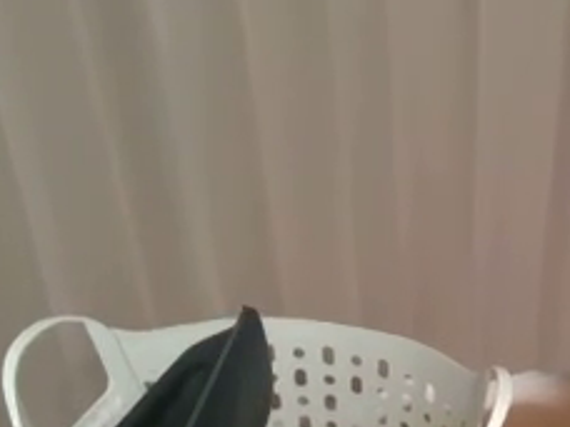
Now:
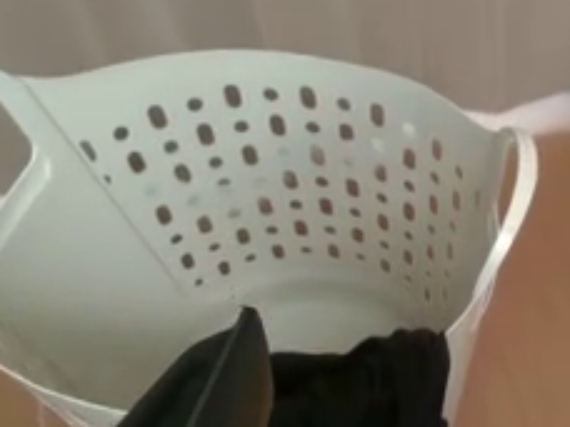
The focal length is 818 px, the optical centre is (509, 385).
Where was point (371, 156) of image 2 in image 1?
[375, 402]
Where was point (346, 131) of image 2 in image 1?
[356, 382]
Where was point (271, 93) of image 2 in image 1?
[298, 352]
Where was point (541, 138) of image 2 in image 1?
[512, 407]
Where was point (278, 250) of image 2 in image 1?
out of view
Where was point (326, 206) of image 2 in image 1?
out of view
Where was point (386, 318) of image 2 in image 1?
out of view
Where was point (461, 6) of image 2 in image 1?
[448, 300]
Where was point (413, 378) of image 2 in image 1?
out of view
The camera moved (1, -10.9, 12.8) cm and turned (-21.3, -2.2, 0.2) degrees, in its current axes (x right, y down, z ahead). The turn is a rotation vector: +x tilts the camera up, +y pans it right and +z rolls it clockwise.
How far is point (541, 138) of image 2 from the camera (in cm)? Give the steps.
Same point in image 1: (512, 407)
Lens distortion: small
Without the rotation = (512, 407) rotated by (21.3, 2.2, -0.2) degrees = (544, 91)
Shift in y = 91 - 138 = -47 px
Pixels from centre = 91 - 385 = -294 px
Depth = (focal length * move down - pixels from centre * move ahead) / shift = (818 * (-10.9) - (-294) * 12.8) / (-47) = (-8916.2 - (-3763.2)) / (-47) = -5153 / (-47) = 109.6 cm
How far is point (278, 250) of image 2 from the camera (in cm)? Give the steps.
Same point in image 1: out of view, so can't triangulate
Depth ~ 88.7 cm
